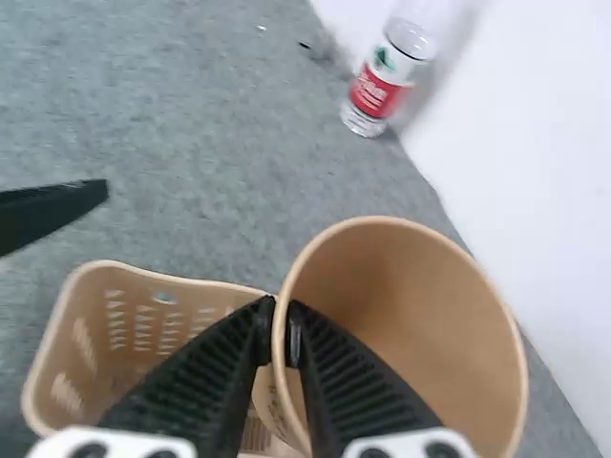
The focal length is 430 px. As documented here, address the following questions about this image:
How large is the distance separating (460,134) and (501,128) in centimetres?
5.3

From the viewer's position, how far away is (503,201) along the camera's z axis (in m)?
0.497

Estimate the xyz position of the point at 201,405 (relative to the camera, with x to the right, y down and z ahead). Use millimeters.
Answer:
(-20, 37, 88)

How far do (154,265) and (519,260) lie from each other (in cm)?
39.8

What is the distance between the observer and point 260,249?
0.446 m

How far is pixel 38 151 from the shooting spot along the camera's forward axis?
0.417m

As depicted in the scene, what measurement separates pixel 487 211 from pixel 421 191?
0.088m

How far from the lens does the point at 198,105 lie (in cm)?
51.6

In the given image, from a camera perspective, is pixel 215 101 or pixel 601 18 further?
pixel 215 101

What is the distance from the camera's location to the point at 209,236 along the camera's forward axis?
0.433 metres

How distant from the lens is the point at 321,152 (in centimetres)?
54.9

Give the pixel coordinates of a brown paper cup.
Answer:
(410, 315)

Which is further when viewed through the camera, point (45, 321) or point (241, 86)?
point (241, 86)

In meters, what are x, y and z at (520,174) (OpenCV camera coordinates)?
(0.237, -0.055, 0.472)

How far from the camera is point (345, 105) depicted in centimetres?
59.8

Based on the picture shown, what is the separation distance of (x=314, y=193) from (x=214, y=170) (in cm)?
11.8

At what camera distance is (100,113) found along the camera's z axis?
463 millimetres

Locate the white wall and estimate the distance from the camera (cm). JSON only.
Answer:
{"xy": [535, 142], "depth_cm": 44.9}

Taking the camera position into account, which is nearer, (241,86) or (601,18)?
(601,18)
